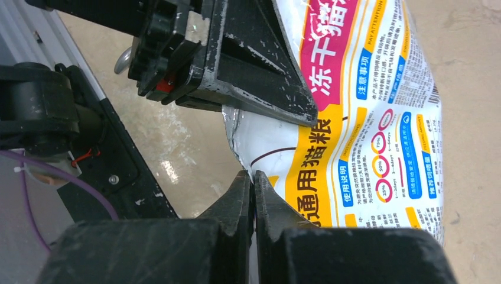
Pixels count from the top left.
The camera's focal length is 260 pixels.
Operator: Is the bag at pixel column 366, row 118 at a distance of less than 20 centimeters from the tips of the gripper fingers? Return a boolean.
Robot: true
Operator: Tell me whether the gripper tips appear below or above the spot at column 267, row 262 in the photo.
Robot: above
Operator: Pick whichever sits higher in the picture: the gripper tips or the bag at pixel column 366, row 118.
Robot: the bag at pixel column 366, row 118
